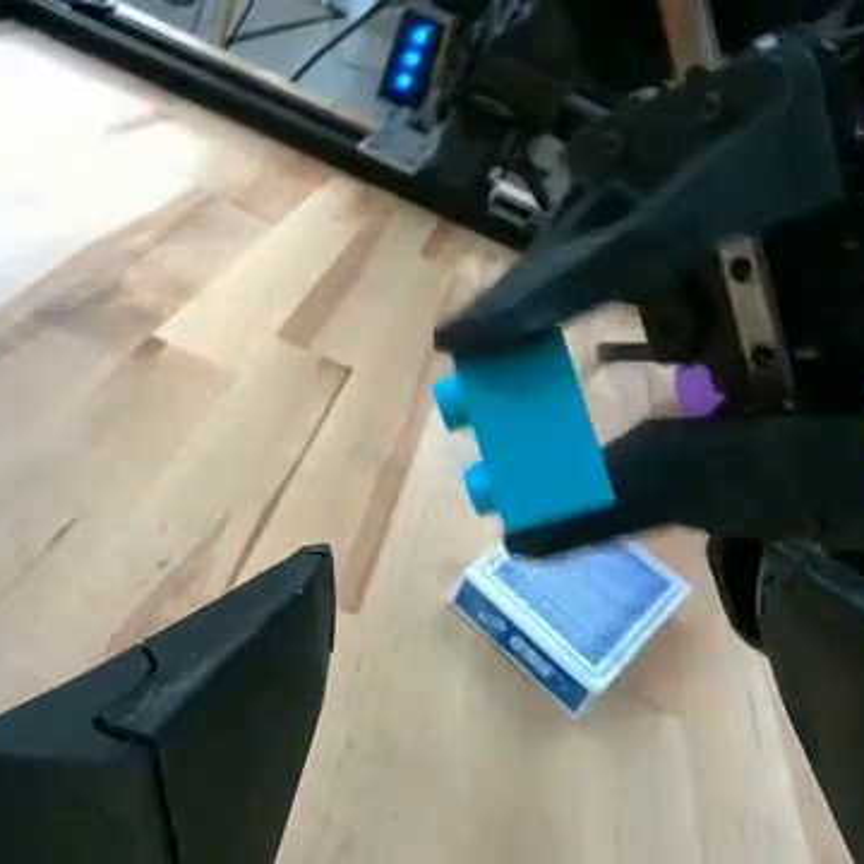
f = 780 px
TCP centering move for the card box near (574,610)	right by 0.025 metres, down by 0.108 metres
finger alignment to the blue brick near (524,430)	left by 0.003 metres, up by 0.014 metres
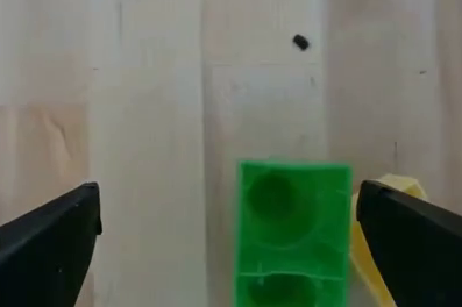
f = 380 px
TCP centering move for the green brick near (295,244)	right by 0.017 metres, down by 0.011 metres
